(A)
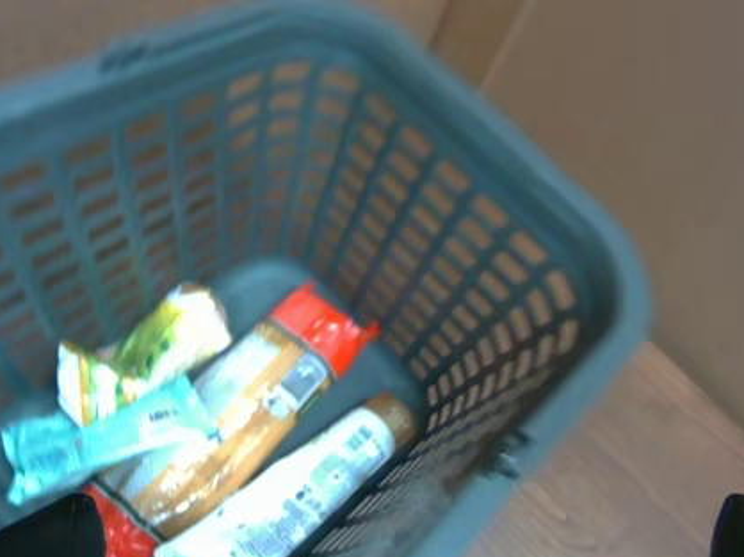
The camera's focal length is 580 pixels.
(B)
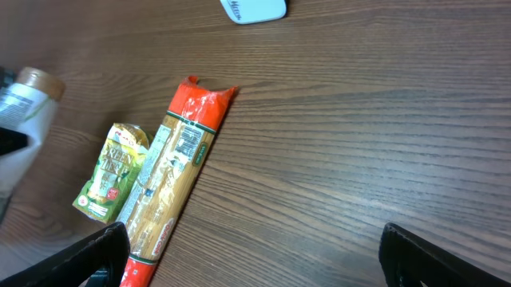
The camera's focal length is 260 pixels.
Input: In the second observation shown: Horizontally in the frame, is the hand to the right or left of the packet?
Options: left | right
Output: right
